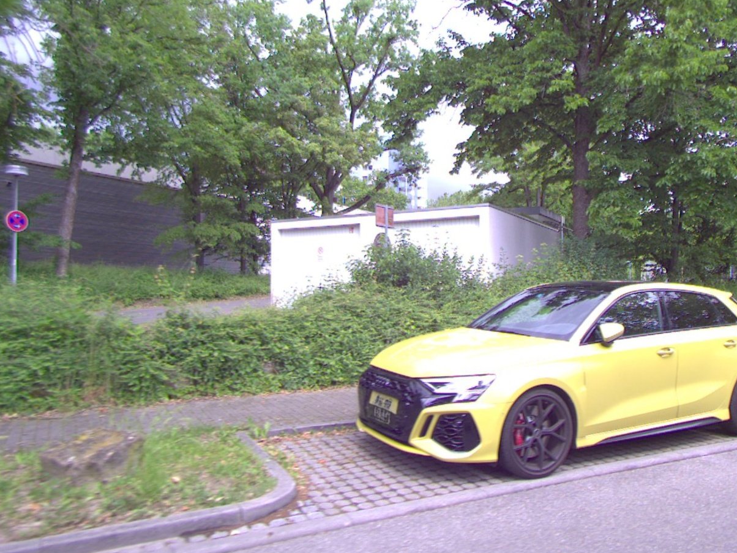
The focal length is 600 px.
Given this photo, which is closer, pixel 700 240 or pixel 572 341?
pixel 572 341

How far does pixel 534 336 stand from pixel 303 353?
12.6 feet

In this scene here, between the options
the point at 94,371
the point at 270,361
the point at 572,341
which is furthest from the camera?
the point at 270,361

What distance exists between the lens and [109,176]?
32.1 metres

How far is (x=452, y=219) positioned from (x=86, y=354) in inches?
380

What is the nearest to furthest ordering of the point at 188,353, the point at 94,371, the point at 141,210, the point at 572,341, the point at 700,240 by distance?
1. the point at 572,341
2. the point at 94,371
3. the point at 188,353
4. the point at 700,240
5. the point at 141,210

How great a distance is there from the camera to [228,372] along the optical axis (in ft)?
24.0

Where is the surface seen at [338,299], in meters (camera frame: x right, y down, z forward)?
(-0.44, 0.33, 9.13)

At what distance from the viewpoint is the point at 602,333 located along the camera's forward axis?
465 centimetres

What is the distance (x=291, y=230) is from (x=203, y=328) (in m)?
10.0

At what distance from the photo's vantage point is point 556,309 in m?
6.37

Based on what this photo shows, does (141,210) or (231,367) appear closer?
(231,367)

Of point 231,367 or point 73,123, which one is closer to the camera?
point 231,367

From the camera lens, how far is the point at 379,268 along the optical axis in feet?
31.9

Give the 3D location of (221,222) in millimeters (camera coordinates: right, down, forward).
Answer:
(-6217, -2208, 26260)

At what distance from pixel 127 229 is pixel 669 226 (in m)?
26.4

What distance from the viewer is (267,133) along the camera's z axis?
25.8m

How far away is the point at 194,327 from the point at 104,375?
1.11 meters

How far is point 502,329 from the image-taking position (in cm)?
486

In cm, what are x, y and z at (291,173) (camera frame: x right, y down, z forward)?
(-345, -454, 2790)

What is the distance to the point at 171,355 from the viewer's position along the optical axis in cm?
728

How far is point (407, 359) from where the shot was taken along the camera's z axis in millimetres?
4614

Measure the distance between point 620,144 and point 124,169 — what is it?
2931cm
